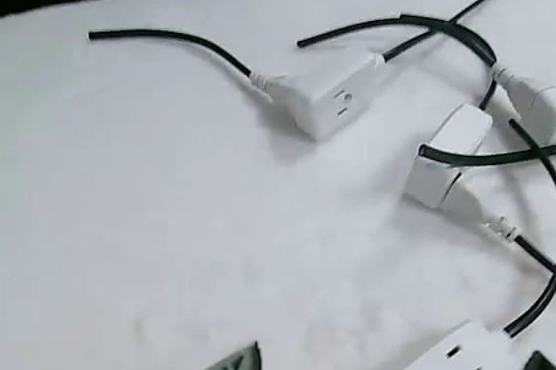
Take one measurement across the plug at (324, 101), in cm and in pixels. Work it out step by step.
True span ≈ 3.1 cm
Edge pixels: (316, 66), (332, 132)
Apparent span = √((332 - 316)² + (132 - 66)²) = 68 px
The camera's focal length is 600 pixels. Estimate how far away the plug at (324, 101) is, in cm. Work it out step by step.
Depth = focal length × true span / apparent span = 600 × 3.1 / 68 = 27.4 cm
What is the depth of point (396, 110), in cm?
29.4
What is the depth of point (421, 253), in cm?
25.6
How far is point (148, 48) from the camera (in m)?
0.328
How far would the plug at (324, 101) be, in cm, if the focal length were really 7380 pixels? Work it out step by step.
Depth = focal length × true span / apparent span = 7380 × 3.1 / 68 = 336.4 cm
